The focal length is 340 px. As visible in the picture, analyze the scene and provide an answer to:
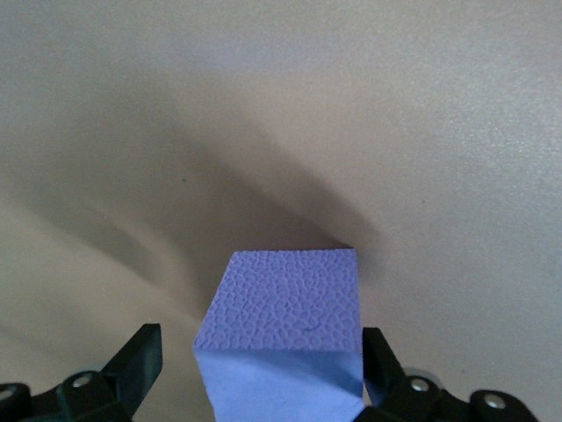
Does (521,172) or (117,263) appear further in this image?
(117,263)

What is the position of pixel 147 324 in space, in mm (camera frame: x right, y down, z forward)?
(-58, 47, 144)

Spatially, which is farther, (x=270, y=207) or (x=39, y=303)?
(x=39, y=303)

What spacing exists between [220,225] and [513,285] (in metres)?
0.140

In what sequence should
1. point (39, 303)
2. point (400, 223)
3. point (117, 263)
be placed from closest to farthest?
point (400, 223), point (117, 263), point (39, 303)

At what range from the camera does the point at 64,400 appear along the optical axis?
3.74 inches

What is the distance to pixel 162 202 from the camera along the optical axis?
0.533ft

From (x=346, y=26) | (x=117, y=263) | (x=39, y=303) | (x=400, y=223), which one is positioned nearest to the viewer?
(x=346, y=26)

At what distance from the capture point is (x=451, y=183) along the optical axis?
139 millimetres

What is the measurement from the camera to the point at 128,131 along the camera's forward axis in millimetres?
148

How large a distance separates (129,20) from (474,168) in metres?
0.145

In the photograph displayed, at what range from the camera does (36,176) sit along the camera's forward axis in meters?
0.166

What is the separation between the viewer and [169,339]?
20.8cm

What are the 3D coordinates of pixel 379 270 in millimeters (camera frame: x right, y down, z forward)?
(46, 27, 163)

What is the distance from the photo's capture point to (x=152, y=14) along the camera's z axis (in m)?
0.125

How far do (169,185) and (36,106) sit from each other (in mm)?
66

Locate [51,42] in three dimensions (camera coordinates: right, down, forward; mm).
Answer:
(-93, -69, 135)

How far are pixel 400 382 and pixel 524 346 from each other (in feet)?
0.354

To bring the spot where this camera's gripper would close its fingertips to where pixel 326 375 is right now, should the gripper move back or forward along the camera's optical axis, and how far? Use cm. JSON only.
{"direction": "back", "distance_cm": 4.9}

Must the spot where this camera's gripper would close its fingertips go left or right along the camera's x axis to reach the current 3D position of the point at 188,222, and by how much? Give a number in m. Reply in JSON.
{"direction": "left", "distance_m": 0.036}

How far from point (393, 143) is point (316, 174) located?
0.033 meters

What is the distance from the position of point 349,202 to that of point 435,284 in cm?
6.0

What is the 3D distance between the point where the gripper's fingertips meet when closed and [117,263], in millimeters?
90

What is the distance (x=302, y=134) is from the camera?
0.138 m

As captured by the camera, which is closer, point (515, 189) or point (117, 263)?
point (515, 189)

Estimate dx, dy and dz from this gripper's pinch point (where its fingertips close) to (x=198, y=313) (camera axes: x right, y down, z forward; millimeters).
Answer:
(-39, -6, 30)

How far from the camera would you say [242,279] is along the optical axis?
14.7 centimetres
